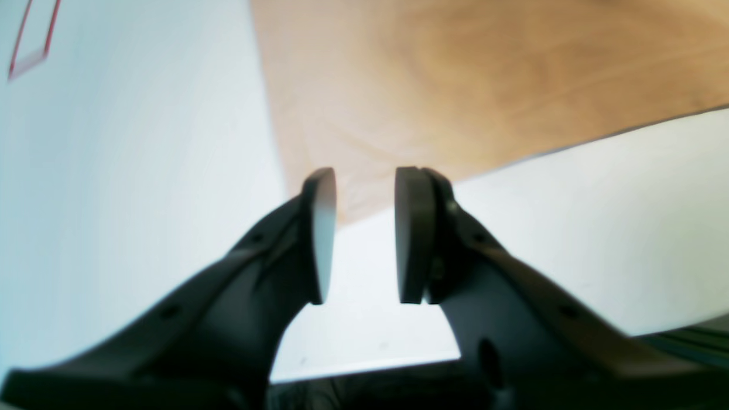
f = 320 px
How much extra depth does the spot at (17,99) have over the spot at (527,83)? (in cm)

approximately 13.0 cm

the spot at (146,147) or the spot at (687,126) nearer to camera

the spot at (687,126)

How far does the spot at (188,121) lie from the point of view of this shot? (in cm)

approximately 28.2 cm

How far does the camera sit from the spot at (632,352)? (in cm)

approximately 4.9 cm

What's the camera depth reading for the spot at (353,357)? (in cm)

approximately 20.4 cm

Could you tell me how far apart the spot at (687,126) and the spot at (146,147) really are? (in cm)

approximately 40.1 cm

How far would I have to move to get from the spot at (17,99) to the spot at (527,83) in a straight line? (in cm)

approximately 49.5 cm

